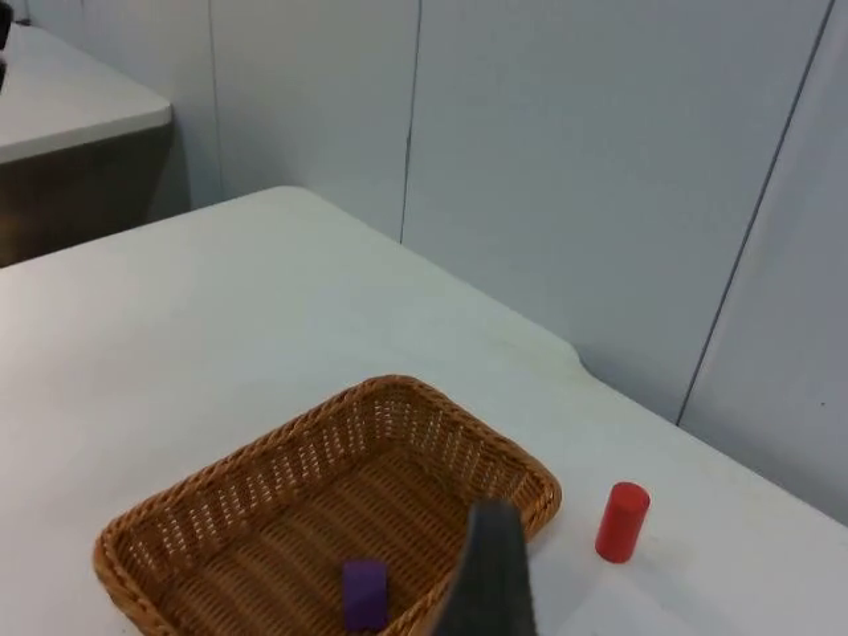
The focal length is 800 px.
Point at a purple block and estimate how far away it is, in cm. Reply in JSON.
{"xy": [365, 591], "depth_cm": 55.3}
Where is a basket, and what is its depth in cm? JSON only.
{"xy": [240, 492], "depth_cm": 60.8}
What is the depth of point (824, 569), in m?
0.661
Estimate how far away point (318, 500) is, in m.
0.650
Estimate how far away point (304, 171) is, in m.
1.147
